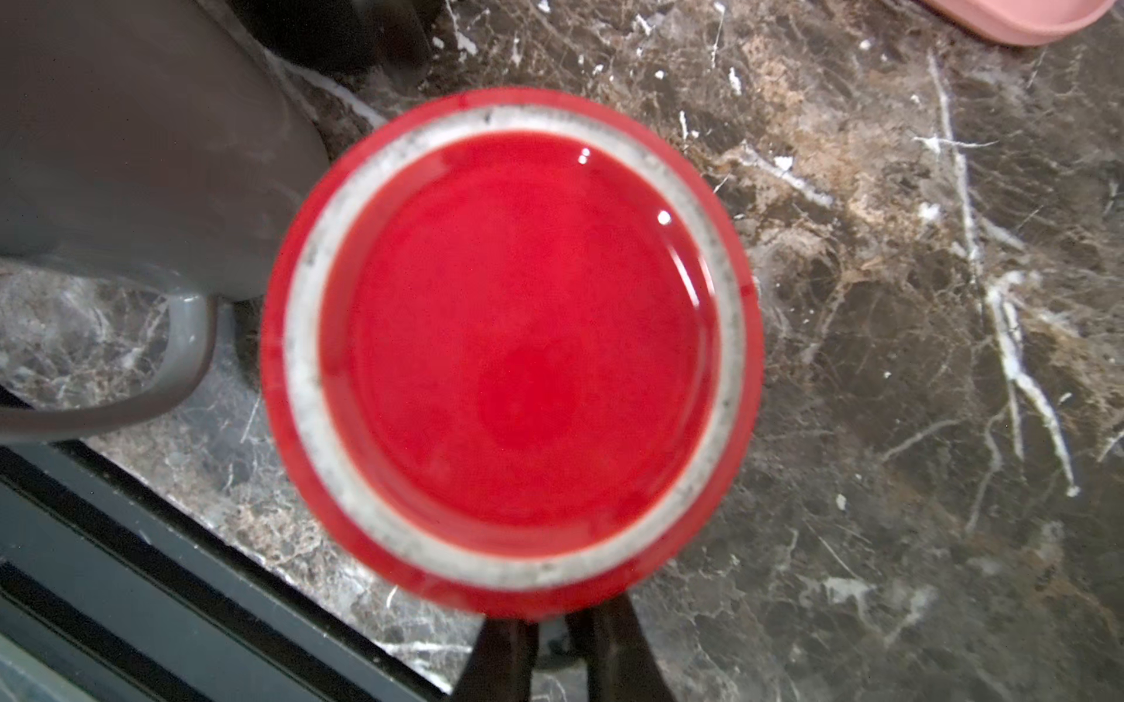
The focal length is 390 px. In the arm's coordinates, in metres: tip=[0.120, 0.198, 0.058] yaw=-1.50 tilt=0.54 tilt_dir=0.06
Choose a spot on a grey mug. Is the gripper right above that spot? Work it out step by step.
Grey mug: pixel (161, 157)
Spot straight below the gripper: (556, 503)
Offset right in the image ≈ -0.092 m
Offset up in the image ≈ 0.091 m
Image right, in the arm's axes = (cos(yaw), sin(yaw)) = (cos(-1.50), sin(-1.50)) = (0.071, -0.997)
Image up, in the arm's axes = (-sin(yaw), cos(yaw)) = (0.997, 0.071)
Move = offset right · image right + offset up · image up = -0.092 · (0.071, -0.997) + 0.091 · (0.997, 0.071) = (0.084, 0.098) m
New position = tip + move = (0.120, 0.198) + (0.084, 0.098) = (0.204, 0.296) m
Distance to move = √(0.084² + 0.098²) = 0.129 m
Lined up (within 0.02 m)? 0.129 ≥ 0.02, so no
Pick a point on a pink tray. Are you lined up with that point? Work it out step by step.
Pink tray: pixel (1020, 23)
Spot straight below the gripper: (556, 503)
Offset right in the image ≈ 0.187 m
Offset up in the image ≈ 0.176 m
Image right, in the arm's axes = (cos(yaw), sin(yaw)) = (cos(-1.50), sin(-1.50)) = (0.071, -0.997)
Image up, in the arm's axes = (-sin(yaw), cos(yaw)) = (0.997, 0.071)
Move = offset right · image right + offset up · image up = 0.187 · (0.071, -0.997) + 0.176 · (0.997, 0.071) = (0.189, -0.174) m
New position = tip + move = (0.120, 0.198) + (0.189, -0.174) = (0.309, 0.024) m
Distance to move = √(0.189² + (-0.174)²) = 0.257 m
Lined up (within 0.02 m)? 0.257 ≥ 0.02, so no
